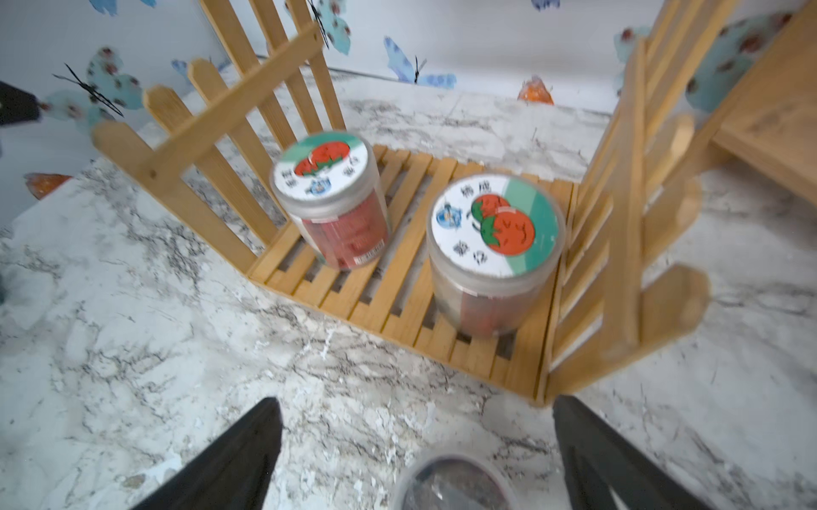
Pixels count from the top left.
How far does the jar at 324,179 sit from the gripper fingertips?
1: 25.1 cm
2: 11.4 cm
3: 17.0 cm
-> 3: 17.0 cm
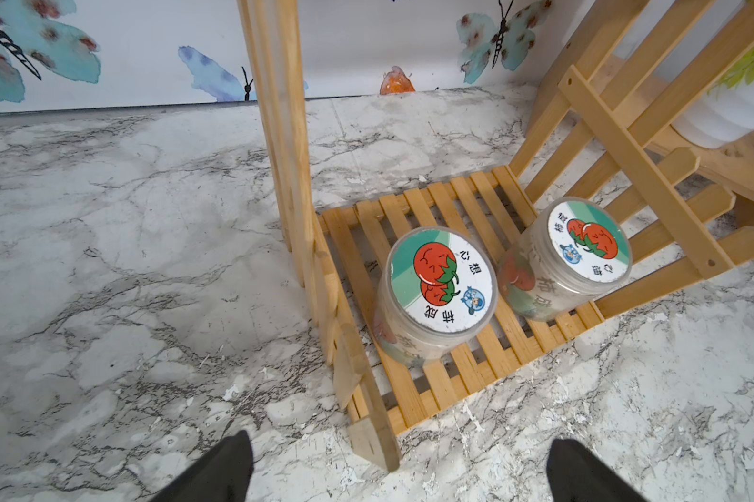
How far does the jar at 567,260 sit from the gripper fingertips?
1: 11.8 cm
2: 70.5 cm
3: 21.4 cm
4: 38.9 cm
-> 3: 21.4 cm
